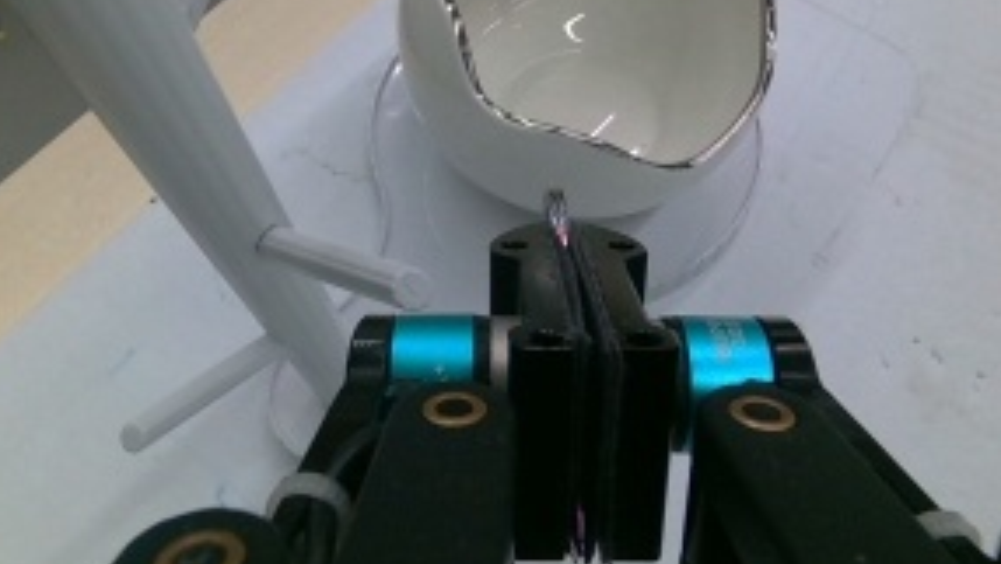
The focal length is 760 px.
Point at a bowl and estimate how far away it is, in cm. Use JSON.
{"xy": [586, 1], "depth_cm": 30.2}
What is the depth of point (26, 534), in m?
0.265
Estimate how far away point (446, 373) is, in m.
0.087
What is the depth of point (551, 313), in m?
0.090
